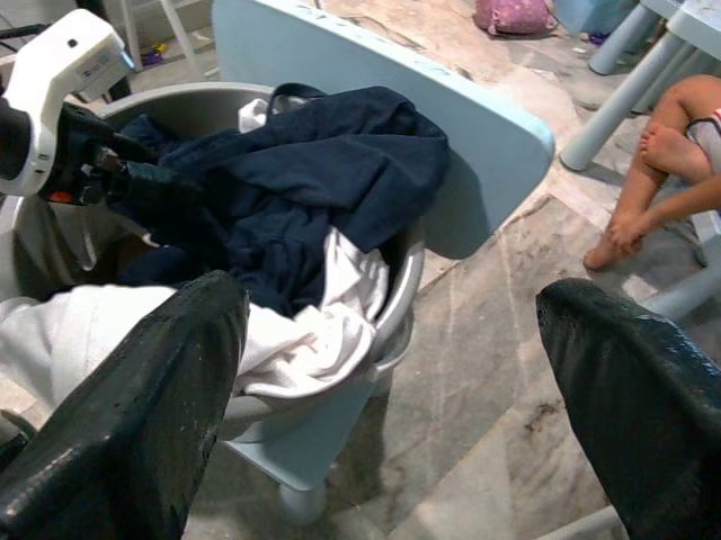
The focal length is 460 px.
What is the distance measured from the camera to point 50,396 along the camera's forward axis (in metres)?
0.27

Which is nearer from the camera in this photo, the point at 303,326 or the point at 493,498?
the point at 303,326

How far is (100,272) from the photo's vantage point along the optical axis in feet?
1.50

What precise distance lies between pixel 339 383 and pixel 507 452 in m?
0.74

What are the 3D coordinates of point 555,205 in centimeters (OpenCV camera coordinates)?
(55.1, -16.7, 127.1)

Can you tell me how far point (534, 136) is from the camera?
0.40 metres

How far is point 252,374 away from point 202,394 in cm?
23.7

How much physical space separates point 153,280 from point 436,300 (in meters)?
0.77

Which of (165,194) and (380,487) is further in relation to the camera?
(380,487)

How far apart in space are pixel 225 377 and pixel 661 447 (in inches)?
2.93

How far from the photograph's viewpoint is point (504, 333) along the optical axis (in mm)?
1042

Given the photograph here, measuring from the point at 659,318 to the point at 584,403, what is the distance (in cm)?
2.3

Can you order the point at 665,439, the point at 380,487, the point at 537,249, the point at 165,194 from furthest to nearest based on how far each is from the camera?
the point at 537,249, the point at 380,487, the point at 165,194, the point at 665,439

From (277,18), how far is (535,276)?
2.962 feet

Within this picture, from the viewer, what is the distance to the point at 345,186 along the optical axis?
0.37 m

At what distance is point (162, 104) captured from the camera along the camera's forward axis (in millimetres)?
448

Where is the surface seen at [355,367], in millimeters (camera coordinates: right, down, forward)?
(-4, 72, 318)

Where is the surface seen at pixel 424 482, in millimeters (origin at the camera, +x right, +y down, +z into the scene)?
(121, 415, 858)

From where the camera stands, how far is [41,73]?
267mm

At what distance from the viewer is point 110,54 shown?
0.925 ft

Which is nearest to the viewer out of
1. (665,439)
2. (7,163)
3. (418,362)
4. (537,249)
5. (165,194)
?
(665,439)

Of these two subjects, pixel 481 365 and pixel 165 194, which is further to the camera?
pixel 481 365

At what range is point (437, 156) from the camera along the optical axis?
1.280 feet
